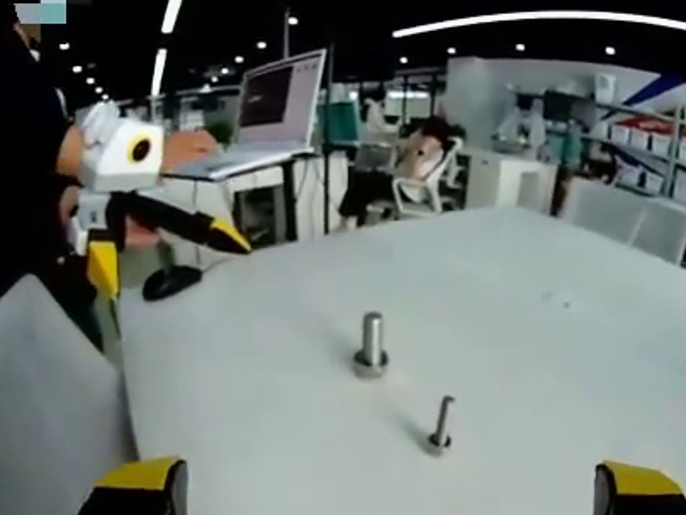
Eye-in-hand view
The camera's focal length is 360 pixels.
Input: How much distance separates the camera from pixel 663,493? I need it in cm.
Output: 5.1 centimetres.
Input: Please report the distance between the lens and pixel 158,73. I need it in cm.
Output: 441.8 centimetres.
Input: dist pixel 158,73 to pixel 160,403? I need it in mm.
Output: 5700 millimetres.
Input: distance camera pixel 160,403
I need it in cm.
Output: 31.5 centimetres.
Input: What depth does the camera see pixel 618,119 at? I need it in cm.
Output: 327.1 centimetres.
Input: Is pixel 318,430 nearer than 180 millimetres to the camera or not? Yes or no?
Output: No.
